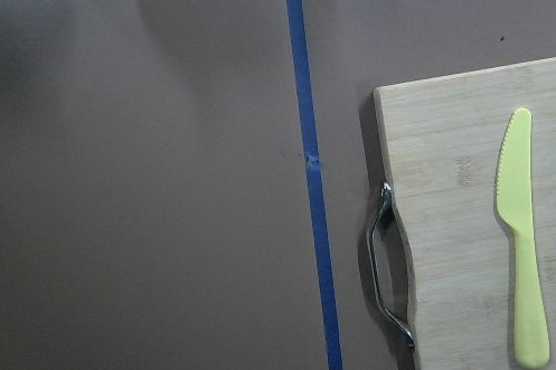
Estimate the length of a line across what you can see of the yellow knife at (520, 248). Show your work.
Actual size ≈ 16.9 cm
Edge pixels: (510, 118), (530, 368)
Apparent size = sqrt((530 - 510)^2 + (368 - 118)^2) = 251 px
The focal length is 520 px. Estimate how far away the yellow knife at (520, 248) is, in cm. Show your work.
Distance from the camera = focal length * actual size / apparent size = 520 * 16.9 / 251 = 35.0 cm
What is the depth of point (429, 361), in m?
0.351
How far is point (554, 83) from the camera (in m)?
0.341
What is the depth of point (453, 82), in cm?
33.8
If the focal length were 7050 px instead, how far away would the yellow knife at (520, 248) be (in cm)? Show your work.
Distance from the camera = focal length * actual size / apparent size = 7050 * 16.9 / 251 = 474.7 cm
